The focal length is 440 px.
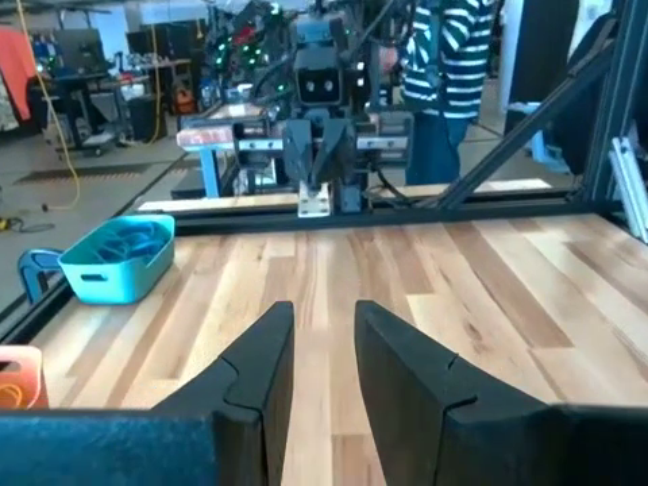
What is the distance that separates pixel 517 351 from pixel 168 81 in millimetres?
5149

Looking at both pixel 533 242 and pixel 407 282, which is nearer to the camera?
pixel 407 282

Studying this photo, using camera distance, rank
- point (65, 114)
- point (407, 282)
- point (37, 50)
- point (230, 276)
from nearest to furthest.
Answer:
point (407, 282) → point (230, 276) → point (37, 50) → point (65, 114)

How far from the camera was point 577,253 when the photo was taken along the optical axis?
57.0cm

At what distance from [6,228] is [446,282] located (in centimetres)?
377.7

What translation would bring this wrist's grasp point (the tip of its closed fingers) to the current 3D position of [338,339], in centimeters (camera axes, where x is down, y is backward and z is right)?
(7.4, -31.9, 1.2)

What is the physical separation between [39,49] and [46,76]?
0.863ft

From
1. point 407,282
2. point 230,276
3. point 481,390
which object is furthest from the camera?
point 230,276

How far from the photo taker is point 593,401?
345 millimetres

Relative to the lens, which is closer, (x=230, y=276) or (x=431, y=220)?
(x=230, y=276)

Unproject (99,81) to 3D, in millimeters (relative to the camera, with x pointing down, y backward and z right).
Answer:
(-1771, -4600, -2466)

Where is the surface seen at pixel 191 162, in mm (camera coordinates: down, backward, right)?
(-812, -4334, -1349)

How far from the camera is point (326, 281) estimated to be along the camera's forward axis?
535mm

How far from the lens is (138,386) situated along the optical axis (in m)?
0.375

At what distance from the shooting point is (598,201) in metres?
0.672

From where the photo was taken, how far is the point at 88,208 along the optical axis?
11.412 feet

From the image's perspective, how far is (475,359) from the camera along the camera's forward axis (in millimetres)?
393

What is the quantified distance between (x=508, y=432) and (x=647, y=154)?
2.822 meters

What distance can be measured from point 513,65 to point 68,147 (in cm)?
469.2

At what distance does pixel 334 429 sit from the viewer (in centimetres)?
32.8

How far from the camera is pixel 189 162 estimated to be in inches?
170.89

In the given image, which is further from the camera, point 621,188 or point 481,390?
point 621,188

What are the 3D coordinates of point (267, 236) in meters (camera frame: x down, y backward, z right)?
(-0.009, -0.666, -0.087)

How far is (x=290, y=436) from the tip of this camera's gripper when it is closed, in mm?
247

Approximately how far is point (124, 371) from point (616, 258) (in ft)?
1.862

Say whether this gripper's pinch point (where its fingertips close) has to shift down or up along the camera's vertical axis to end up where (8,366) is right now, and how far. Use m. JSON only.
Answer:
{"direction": "down", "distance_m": 0.084}

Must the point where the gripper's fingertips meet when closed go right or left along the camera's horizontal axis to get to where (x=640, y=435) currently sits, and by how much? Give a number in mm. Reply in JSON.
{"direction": "right", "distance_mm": 25}
